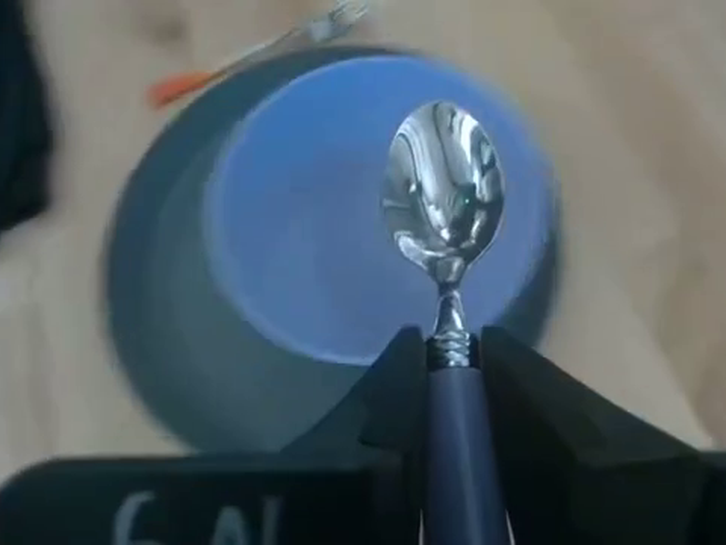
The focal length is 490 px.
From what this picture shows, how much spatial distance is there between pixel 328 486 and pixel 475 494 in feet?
0.163

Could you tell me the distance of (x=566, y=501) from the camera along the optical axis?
0.058m

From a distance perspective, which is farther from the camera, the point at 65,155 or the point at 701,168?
the point at 65,155

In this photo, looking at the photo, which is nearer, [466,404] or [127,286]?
[466,404]

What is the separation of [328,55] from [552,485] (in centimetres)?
33.9

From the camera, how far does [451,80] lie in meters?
0.238

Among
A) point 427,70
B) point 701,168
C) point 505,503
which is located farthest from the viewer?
point 701,168

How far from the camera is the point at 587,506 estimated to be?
5.3cm

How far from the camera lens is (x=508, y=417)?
0.077 m

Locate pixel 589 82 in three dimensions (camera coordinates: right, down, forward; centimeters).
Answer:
(14.7, -12.4, 30.7)

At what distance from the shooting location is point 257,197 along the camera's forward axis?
0.254 meters

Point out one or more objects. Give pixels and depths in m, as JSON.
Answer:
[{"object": "lilac-handled metal spoon", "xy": [443, 189], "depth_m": 0.138}]

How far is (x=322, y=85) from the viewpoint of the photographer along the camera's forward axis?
9.96 inches

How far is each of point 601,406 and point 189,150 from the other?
0.323 m

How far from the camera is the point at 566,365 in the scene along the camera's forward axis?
0.848 feet

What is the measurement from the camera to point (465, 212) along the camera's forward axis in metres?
0.132

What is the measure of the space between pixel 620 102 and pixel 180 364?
12.31 inches

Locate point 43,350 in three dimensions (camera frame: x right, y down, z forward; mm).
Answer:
(-195, 48, 321)
